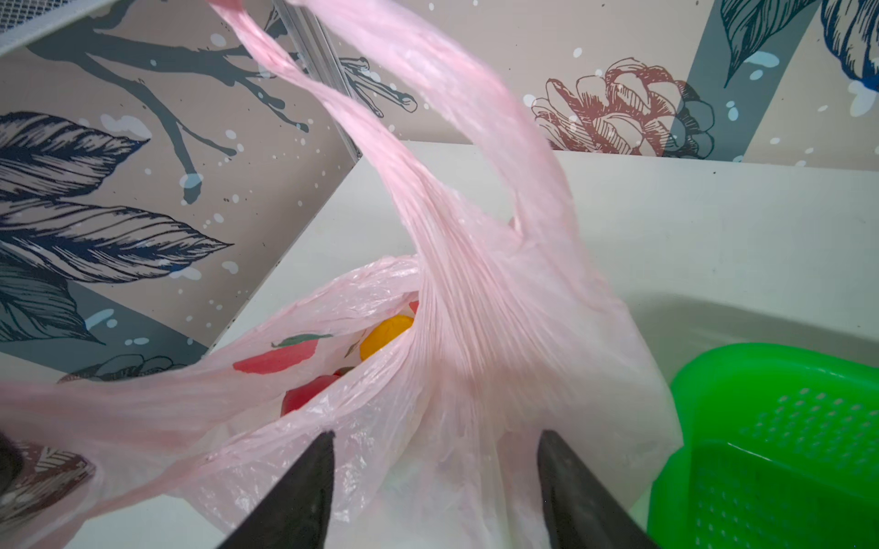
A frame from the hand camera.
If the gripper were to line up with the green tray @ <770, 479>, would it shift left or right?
Right

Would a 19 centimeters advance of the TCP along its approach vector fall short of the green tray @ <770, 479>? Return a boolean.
False

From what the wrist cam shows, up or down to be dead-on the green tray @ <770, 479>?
Down

